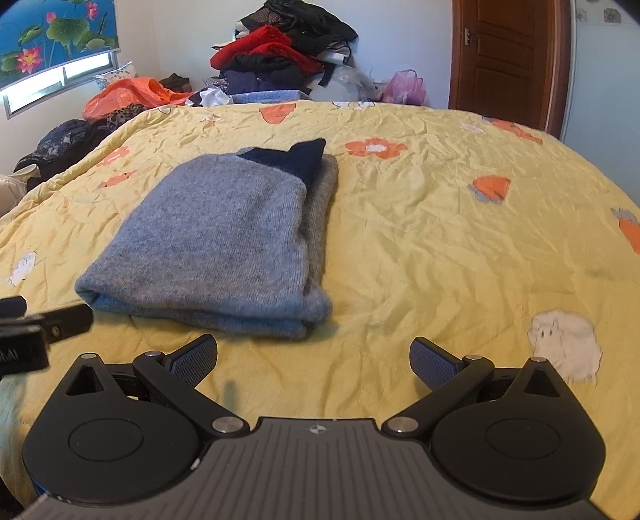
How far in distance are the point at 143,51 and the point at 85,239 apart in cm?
289.4

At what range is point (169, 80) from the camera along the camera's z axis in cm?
211.5

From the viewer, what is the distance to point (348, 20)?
66.54 inches

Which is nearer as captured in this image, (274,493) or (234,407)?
(274,493)

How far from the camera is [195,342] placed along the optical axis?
11.1 centimetres

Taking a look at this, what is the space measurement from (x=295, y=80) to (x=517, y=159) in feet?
4.91

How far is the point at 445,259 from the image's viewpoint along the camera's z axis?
22.9cm

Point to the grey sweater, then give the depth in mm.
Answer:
(216,236), 214 mm

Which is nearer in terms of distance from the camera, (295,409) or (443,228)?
(295,409)

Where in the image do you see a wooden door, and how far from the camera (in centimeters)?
(504, 55), 149.3 centimeters

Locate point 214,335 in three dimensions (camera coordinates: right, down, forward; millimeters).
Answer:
(-66, 44, 182)

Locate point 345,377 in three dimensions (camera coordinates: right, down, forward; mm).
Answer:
(16, 62, 159)

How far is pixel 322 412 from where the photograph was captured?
145 mm

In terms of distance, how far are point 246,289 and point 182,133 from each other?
0.56 m

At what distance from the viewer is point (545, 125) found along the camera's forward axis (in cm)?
172.9

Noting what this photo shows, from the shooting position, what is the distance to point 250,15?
146.2 centimetres

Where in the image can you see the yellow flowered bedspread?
(440, 248)

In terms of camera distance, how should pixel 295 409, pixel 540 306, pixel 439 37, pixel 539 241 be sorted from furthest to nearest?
pixel 439 37 > pixel 539 241 > pixel 540 306 > pixel 295 409

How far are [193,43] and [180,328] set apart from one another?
9.683 ft

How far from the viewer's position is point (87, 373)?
6.6 cm
